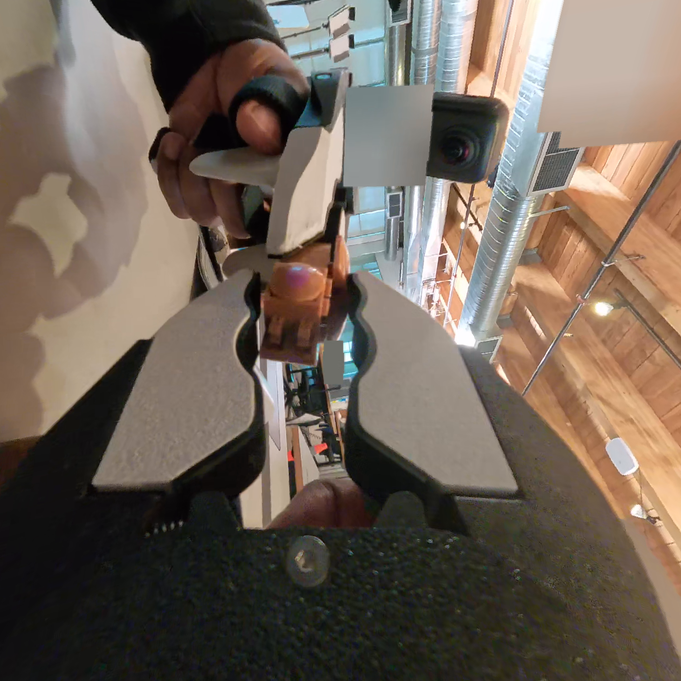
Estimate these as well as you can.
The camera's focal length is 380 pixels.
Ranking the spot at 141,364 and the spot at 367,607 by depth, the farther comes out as the spot at 141,364.
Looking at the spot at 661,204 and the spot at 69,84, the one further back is the spot at 661,204.
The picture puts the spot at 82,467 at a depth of 6.3cm.
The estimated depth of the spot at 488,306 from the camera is 425.6cm.
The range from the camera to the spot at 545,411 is 474.0cm.
